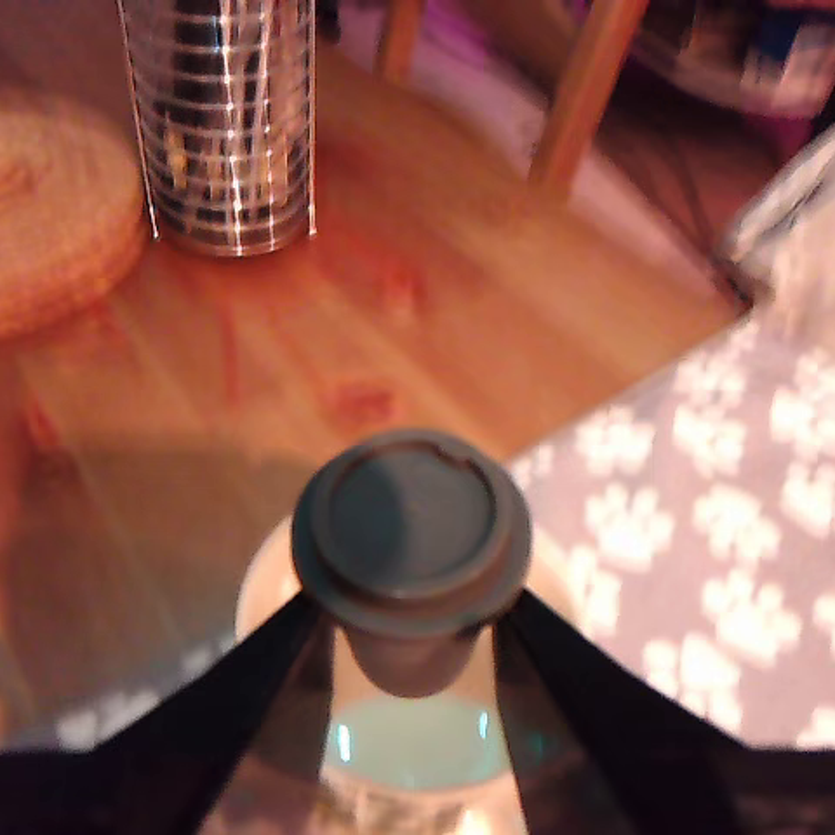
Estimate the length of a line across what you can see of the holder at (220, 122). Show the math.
Actual size ≈ 8.7 cm
Edges: (136, 128), (313, 128)
Apparent size = 313 - 136 = 177 px
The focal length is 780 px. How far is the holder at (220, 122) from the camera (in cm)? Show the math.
Depth = focal length × actual size / apparent size = 780 × 8.7 / 177 = 38.3 cm
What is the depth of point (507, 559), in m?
0.11
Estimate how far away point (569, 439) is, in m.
0.33
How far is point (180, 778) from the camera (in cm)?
6.4
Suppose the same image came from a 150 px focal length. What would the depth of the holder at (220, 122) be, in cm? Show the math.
Depth = focal length × actual size / apparent size = 150 × 8.7 / 177 = 7.4 cm
